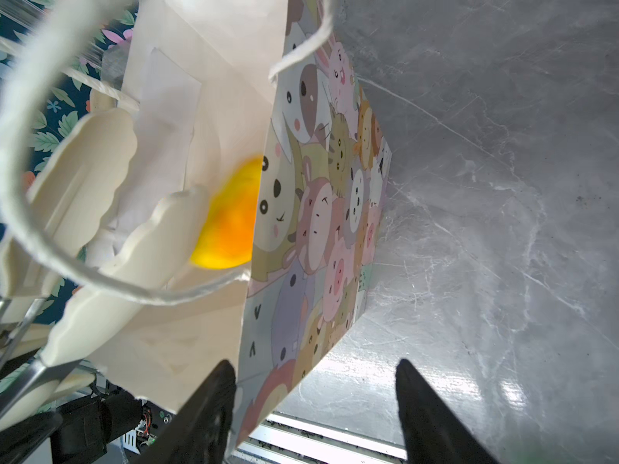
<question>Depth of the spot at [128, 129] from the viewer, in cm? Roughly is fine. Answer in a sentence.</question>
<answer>The camera is 13 centimeters from the spot at [128, 129].</answer>
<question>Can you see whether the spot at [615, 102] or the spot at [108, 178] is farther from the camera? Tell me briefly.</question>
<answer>Looks like the spot at [615, 102].</answer>
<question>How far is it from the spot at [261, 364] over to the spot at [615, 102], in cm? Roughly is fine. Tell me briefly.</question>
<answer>Around 41 centimeters, point to point.</answer>
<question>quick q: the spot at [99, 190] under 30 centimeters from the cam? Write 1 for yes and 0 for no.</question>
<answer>1</answer>
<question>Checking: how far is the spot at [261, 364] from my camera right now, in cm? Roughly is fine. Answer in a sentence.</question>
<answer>It's roughly 12 centimeters from the lens.</answer>
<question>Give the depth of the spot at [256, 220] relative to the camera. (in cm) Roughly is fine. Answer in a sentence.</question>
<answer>It's roughly 11 centimeters from the lens.</answer>
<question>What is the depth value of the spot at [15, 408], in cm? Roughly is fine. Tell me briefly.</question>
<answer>Looks like 11 centimeters.</answer>
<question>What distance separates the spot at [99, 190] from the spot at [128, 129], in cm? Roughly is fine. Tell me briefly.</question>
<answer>~3 centimeters</answer>
